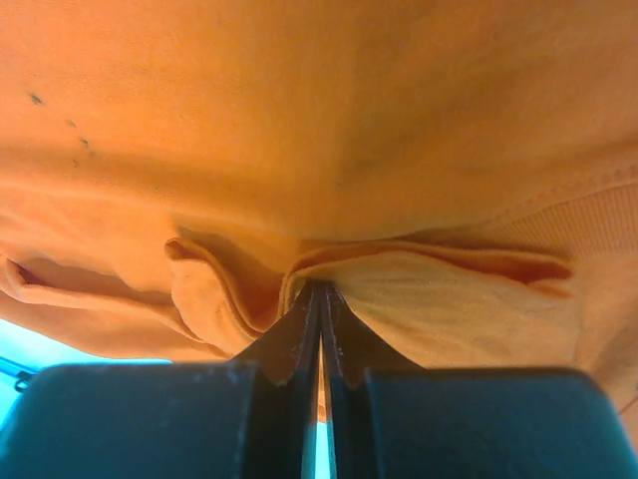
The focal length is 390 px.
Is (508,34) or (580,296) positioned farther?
(580,296)

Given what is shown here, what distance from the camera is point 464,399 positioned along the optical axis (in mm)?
32

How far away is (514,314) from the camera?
5.24 inches

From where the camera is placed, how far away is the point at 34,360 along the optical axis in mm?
487

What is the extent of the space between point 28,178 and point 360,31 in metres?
0.156

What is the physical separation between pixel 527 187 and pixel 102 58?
13.4cm

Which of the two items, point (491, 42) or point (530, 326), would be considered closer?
point (491, 42)

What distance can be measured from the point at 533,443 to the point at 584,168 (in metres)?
0.093

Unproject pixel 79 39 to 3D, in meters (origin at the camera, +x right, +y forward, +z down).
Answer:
(-0.077, 0.117, -0.060)

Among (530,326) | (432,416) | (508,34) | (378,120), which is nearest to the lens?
(432,416)

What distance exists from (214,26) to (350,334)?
0.283 ft

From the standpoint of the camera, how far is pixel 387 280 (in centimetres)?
13.7

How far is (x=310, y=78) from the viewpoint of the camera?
0.104m

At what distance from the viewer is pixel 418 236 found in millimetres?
132

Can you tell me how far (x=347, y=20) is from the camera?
3.56 inches

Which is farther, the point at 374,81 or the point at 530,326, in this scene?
the point at 530,326

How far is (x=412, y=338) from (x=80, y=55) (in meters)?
0.151

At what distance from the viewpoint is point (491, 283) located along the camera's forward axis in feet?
0.411

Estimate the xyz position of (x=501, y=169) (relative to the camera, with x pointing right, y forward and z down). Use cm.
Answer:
(4.8, 10.8, -1.8)

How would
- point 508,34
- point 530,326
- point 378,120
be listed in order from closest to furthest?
point 508,34, point 378,120, point 530,326

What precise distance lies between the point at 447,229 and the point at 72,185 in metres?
0.151

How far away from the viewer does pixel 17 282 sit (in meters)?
0.247

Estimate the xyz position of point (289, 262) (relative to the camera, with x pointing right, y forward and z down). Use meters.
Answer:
(-0.015, 0.150, 0.010)
